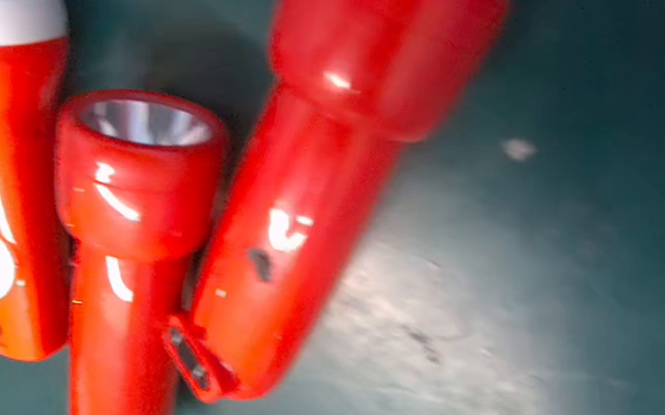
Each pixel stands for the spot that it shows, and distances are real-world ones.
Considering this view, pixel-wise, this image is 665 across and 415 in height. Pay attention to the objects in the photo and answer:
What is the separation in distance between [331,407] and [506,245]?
77 mm

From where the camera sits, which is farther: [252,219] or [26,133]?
[26,133]

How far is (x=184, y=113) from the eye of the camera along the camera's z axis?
0.156 m

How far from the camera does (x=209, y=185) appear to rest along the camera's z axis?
0.477 feet

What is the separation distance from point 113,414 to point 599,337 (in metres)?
0.144

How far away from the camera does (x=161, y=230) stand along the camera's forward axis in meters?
0.140

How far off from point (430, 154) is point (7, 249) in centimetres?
13.1

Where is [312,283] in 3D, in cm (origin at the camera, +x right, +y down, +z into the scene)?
(-0.6, 1.8, 13.8)

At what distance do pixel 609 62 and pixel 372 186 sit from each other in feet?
0.205

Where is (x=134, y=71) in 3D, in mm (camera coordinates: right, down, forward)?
(-64, -40, 173)

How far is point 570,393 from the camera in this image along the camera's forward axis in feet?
0.540

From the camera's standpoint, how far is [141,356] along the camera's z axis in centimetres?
15.8

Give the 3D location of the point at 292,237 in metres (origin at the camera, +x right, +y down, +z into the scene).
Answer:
(-0.011, 0.007, 0.132)

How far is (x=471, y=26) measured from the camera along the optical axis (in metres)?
0.113

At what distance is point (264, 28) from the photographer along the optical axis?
161 mm

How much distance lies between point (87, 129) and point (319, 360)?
99 millimetres

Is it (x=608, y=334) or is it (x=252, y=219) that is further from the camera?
(x=608, y=334)

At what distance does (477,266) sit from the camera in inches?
6.39

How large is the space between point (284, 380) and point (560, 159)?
0.106m

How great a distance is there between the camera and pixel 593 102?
0.479 ft
